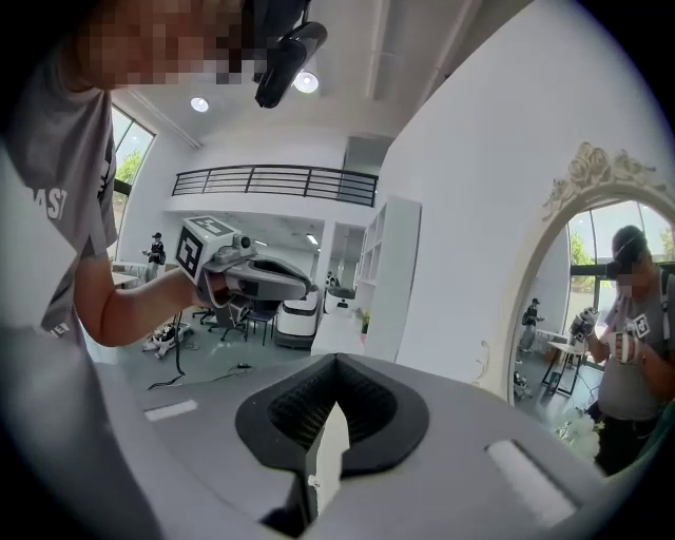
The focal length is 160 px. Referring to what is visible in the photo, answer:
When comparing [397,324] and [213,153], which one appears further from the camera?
[213,153]

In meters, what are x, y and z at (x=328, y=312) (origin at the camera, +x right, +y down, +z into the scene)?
(-0.145, 0.638, 2.494)

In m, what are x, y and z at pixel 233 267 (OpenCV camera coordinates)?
(-0.134, -0.007, 0.185)

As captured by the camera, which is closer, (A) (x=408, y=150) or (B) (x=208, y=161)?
(A) (x=408, y=150)

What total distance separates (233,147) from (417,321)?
20.148 feet

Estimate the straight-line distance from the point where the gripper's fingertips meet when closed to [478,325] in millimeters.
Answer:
569

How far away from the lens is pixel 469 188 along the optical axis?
20.66 inches

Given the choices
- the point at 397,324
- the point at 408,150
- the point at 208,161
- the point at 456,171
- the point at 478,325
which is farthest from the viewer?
the point at 208,161

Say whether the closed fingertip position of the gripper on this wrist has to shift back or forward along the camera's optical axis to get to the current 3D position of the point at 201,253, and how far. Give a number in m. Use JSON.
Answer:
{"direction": "forward", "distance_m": 0.046}

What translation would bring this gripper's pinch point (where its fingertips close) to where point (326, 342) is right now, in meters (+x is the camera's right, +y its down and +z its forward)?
(-0.086, 0.524, 1.153)

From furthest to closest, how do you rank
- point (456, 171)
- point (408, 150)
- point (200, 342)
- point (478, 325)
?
point (200, 342) > point (408, 150) > point (456, 171) > point (478, 325)

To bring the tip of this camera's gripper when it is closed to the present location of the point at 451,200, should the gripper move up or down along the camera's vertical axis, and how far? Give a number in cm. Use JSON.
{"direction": "up", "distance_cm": 42.0}

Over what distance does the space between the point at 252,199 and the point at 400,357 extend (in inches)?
165.34

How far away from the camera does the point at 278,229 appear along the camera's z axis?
4.579 m

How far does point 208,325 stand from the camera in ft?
7.723

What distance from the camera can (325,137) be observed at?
11.980 ft

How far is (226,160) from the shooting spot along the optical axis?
3.574 m

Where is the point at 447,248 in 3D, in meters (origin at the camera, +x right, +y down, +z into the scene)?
(0.539, -0.120, 0.685)

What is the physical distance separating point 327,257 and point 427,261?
8.341ft

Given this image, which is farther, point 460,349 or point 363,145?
point 363,145

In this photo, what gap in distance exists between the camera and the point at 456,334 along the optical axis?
509 millimetres

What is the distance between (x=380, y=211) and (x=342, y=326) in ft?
4.156

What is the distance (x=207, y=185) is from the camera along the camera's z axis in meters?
3.520

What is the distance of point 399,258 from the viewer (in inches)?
43.37

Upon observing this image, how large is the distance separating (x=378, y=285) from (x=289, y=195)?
3269 mm

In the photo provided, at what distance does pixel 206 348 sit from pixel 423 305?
2688mm

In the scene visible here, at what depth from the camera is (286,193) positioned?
3.459 metres
